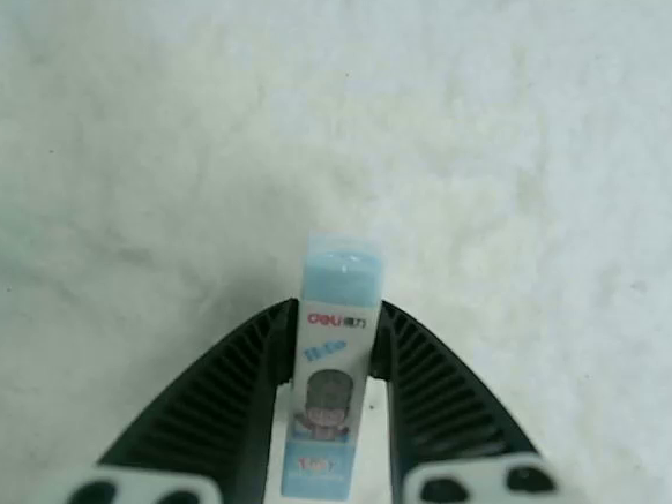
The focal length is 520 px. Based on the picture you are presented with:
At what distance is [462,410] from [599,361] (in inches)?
3.03

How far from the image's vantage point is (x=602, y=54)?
0.510 feet

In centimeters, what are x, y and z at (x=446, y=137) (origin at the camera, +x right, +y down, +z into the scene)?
(3.2, -3.4, 15.2)

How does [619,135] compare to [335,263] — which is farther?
[619,135]

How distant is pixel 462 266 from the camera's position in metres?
0.149

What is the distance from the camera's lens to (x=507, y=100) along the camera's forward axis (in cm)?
15.3

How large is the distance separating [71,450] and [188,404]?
2.58 inches

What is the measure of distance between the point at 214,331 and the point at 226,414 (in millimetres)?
52

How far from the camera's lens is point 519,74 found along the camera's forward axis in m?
0.154

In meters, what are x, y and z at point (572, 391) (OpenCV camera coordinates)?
(0.068, 0.040, 0.147)

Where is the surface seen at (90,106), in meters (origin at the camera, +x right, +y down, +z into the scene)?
(-0.068, -0.040, 0.147)

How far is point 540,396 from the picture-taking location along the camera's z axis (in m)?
0.147

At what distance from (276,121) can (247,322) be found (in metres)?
0.060

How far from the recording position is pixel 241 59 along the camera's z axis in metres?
0.150

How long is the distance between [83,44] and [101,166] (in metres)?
0.035

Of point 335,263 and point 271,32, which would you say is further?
point 271,32

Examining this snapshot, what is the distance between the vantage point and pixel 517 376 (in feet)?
0.483

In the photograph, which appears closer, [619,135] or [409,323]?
[409,323]

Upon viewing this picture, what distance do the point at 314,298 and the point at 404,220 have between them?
45mm

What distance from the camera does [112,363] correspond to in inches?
5.59

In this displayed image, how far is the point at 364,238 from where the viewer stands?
14.8 cm
